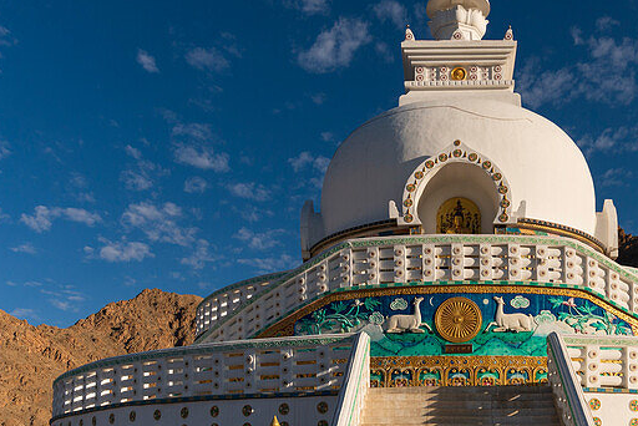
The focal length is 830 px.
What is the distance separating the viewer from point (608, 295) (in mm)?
19647

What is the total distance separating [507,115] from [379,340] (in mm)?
11002

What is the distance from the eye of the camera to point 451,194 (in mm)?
25244

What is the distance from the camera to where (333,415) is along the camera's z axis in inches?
653

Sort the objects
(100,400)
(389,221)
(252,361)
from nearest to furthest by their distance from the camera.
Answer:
(252,361)
(100,400)
(389,221)

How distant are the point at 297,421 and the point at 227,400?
1752 millimetres

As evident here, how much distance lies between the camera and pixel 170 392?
61.9ft

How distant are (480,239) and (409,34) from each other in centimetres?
1420

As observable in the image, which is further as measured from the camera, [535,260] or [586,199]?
[586,199]

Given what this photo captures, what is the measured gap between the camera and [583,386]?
1565 cm

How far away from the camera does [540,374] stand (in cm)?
1788

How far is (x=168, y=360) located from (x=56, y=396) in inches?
266

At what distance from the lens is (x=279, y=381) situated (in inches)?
685

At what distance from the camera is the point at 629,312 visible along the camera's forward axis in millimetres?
19885

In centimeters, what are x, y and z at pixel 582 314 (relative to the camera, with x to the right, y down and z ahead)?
(631, 242, 1906)

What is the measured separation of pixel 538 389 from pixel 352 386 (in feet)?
13.1

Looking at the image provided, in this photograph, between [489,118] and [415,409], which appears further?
[489,118]

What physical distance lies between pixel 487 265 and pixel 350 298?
343 centimetres

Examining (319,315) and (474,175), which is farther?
(474,175)

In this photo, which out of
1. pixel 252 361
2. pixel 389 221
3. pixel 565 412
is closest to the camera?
pixel 565 412

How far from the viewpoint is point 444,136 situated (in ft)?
84.9

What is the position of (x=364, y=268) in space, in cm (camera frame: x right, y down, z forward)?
(113, 135, 2020)

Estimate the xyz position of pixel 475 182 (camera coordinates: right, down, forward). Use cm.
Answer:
(476, -94, 2485)
